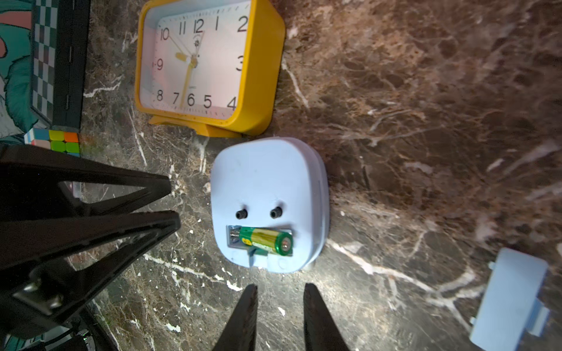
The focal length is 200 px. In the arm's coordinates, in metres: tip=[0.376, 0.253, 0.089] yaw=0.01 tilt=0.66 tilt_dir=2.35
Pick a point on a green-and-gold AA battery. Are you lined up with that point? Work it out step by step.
Green-and-gold AA battery: at (270, 240)
Going straight down, the gripper lands at: (306, 264)
Error right in the picture ≈ -0.021 m
Error up in the picture ≈ 0.014 m
Picture right, in the arm's axes = (cos(yaw), sin(yaw)) = (cos(0.01), sin(0.01)) = (1.000, 0.010)
Picture up, in the arm's axes = (-sin(yaw), cos(yaw)) = (-0.010, 1.000)
Move = error right × picture right + error up × picture up = -0.021 × (1.000, 0.010) + 0.014 × (-0.010, 1.000) = (-0.021, 0.014) m
Goal = tip + move = (0.376, 0.253) + (-0.021, 0.014) = (0.355, 0.267) m
Distance to move = √((-0.021)² + 0.014²) = 0.025 m
Lined up (within 0.02 m)? 0.025 ≥ 0.02, so no
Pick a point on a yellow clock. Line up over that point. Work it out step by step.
Yellow clock: at (209, 51)
Going straight down, the gripper lands at: (306, 264)
Error right in the picture ≈ -0.090 m
Error up in the picture ≈ 0.154 m
Picture right, in the arm's axes = (cos(yaw), sin(yaw)) = (cos(0.01), sin(0.01)) = (1.000, 0.010)
Picture up, in the arm's axes = (-sin(yaw), cos(yaw)) = (-0.010, 1.000)
Move = error right × picture right + error up × picture up = -0.090 × (1.000, 0.010) + 0.154 × (-0.010, 1.000) = (-0.092, 0.153) m
Goal = tip + move = (0.376, 0.253) + (-0.092, 0.153) = (0.284, 0.406) m
Distance to move = √((-0.092)² + 0.153²) = 0.179 m
Already lined up (within 0.02 m)? 0.179 ≥ 0.02, so no
